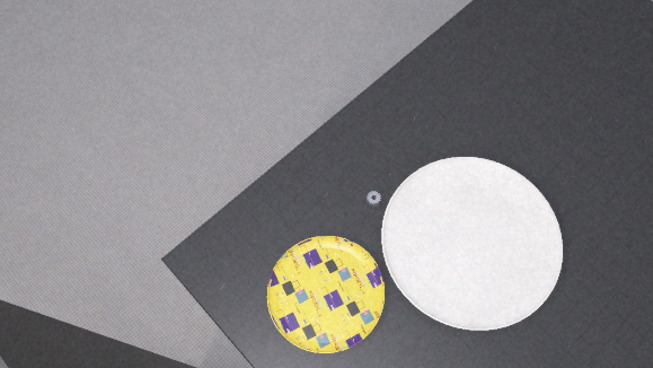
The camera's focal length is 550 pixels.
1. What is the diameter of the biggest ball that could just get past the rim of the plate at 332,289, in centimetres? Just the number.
17.0
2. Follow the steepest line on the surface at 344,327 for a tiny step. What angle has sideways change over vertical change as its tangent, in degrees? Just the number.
90
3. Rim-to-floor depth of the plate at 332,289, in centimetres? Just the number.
1.2
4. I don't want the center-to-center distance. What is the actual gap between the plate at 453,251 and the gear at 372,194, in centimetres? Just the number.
1.6
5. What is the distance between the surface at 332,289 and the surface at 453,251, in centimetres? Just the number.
19.5
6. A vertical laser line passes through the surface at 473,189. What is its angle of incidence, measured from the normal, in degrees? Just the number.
2
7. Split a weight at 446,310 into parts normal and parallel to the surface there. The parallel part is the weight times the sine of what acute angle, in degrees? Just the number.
19
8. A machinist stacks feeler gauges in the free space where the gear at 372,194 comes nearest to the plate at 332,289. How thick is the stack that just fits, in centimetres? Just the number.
6.9
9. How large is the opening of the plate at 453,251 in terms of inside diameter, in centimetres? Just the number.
26.8
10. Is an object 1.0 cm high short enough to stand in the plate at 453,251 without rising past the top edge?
Yep
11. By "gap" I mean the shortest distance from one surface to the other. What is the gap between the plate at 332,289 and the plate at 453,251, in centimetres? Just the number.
1.2
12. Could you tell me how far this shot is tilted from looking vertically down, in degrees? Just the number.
23
